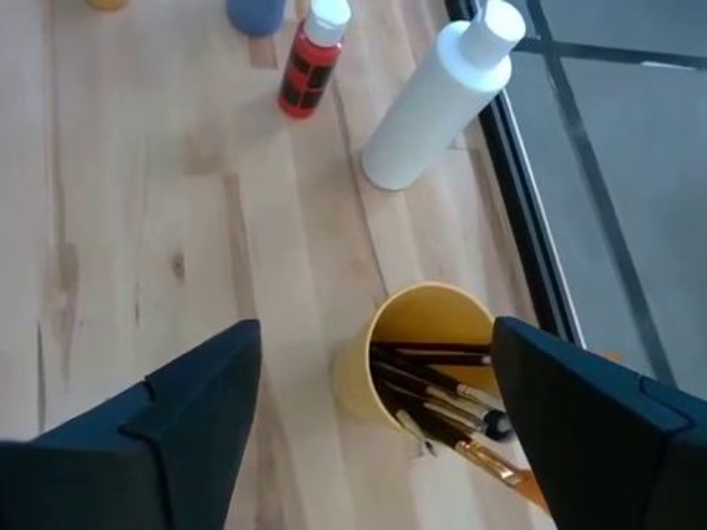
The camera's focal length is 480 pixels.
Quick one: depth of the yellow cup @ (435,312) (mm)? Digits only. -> 275
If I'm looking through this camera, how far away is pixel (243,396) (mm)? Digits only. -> 91
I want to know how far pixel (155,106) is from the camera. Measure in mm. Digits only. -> 349
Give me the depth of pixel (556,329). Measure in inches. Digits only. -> 15
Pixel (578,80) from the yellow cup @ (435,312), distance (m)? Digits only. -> 1.88
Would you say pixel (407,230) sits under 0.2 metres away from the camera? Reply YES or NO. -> NO.
